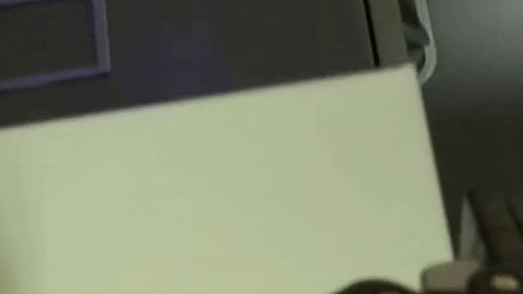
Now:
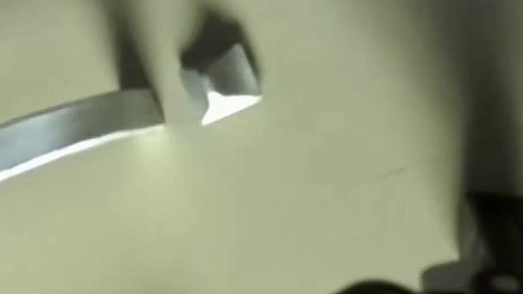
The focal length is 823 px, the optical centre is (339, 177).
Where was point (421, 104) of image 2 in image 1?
out of view
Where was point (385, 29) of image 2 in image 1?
out of view
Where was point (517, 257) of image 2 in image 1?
on the gripper
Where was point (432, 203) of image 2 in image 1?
out of view
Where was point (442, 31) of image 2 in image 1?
out of view
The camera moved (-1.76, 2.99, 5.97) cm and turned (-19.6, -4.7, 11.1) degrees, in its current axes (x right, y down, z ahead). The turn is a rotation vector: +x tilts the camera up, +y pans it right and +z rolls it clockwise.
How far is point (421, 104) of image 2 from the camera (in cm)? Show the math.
In image 1: out of view, so can't triangulate
Depth by eye ~ 17.1 cm
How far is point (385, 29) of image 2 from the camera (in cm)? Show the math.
In image 1: out of view, so can't triangulate
Depth by eye ~ 17.0 cm
